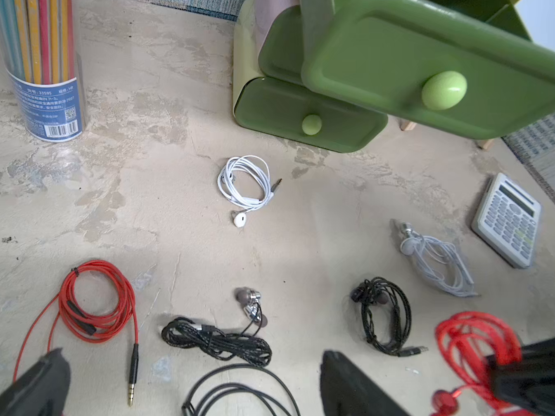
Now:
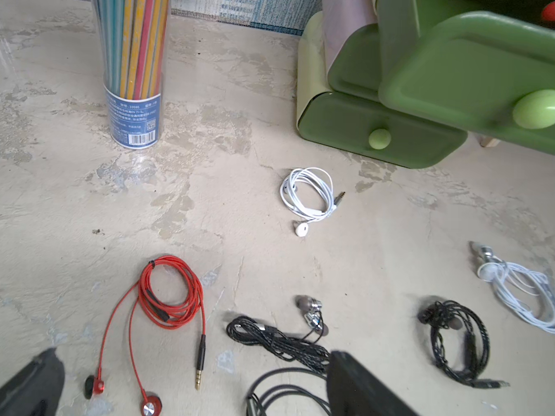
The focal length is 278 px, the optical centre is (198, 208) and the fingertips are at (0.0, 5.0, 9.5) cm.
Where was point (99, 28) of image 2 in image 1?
out of view
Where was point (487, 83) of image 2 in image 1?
[398, 65]
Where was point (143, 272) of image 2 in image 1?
[65, 281]
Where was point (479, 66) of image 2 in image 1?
[390, 47]
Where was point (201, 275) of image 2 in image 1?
[133, 278]
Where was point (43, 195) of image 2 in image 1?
out of view
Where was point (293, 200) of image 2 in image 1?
[231, 190]
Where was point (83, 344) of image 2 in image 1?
out of view
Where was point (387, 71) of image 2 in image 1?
[308, 52]
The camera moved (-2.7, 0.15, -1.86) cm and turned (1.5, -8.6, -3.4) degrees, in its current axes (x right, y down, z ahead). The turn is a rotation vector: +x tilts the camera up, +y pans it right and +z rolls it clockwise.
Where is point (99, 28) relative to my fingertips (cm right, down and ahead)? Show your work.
Same point in image 1: out of view, so can't triangulate
Depth by eye ≈ 23.6 cm
Right of the camera ≈ -8.3 cm
Down from the camera ≈ -14.4 cm
Offset = (right, down, depth) - fingertips = (-8.3, -14.4, 23.6) - (0.0, 5.0, 9.5) = (-8.3, -19.4, 14.1) cm
Is that point where the fingertips would close? no
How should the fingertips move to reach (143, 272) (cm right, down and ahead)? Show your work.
Same point in image 1: (65, 281)
Lens distortion: small
Without the rotation = (65, 281) rotated by (-1.5, 8.6, 3.4) degrees = (108, 278)
Parallax in x = 108 - 143 = -35 px
Pixels from centre = 108 - 198 = -90 px
Depth = (focal length * move right - pixels from centre * move ahead) / parallax = (278 * (-2.7) - (-90) * (-1.86)) / (-35) = (-750.6 - 167.4) / (-35) = -918 / (-35) = 26.2 cm
Right of the camera ≈ -5.1 cm
Down from the camera ≈ 5.6 cm
Offset = (right, down, depth) - fingertips = (-5.1, 5.6, 26.2) - (0.0, 5.0, 9.5) = (-5.1, 0.6, 16.7) cm
Is that point where the fingertips would close? no
